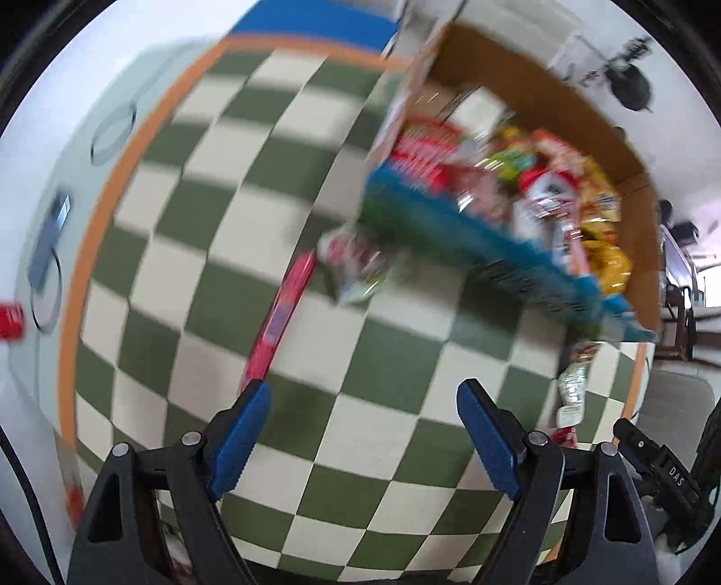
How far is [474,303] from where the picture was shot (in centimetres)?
26.1

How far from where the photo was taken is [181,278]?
228mm

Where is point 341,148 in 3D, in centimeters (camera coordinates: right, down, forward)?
(-2.2, -16.3, 25.4)

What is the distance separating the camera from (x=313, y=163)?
0.250m

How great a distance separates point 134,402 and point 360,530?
289mm

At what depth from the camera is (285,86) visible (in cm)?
25.0

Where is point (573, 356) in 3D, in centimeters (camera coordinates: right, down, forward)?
(26.3, 6.4, 26.9)

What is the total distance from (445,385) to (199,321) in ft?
0.803

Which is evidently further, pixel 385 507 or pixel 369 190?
pixel 385 507

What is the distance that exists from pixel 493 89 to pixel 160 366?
0.488 metres

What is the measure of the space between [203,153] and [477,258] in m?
0.299

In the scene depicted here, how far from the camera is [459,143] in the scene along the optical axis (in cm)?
23.6

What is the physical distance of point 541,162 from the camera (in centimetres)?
25.0

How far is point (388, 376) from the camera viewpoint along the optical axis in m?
0.247

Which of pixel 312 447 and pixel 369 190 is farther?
pixel 312 447

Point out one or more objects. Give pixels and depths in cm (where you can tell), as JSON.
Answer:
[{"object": "long pink-red packet", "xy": [279, 319], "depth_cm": 22.7}, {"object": "cardboard box", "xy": [531, 90]}, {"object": "green-and-cream checkered table", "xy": [216, 252], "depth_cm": 23.4}, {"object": "crumpled pale wrapper", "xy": [356, 265], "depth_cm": 22.5}]

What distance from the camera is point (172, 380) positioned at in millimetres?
221
